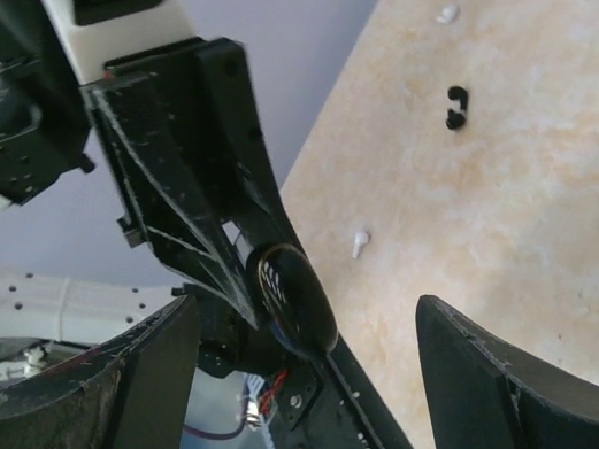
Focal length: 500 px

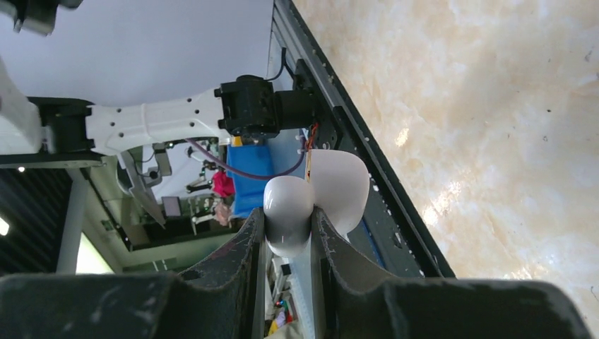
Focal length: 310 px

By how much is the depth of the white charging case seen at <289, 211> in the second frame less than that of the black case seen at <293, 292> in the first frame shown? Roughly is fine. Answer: 8cm
